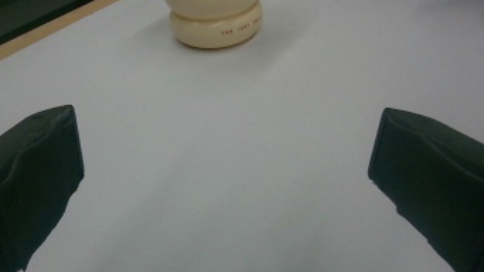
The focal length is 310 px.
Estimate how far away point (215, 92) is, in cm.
27.4
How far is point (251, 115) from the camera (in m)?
0.25
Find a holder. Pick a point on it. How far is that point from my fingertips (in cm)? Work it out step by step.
Where the fingertips would meet: pixel (231, 137), depth ≈ 11.2 cm
Holder: pixel (211, 6), depth ≈ 28.9 cm
Ahead = object depth − fingertip depth = 28.9 − 11.2 = 17.7 cm
Right of the fingertips ≈ -0.3 cm
Down from the fingertips ≈ -12.0 cm
Straight-line distance = √(ahead² + right² + down²) = √(17.7² + (-0.3)² + (-12.0)²) = 21.4 cm
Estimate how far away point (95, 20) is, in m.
0.43
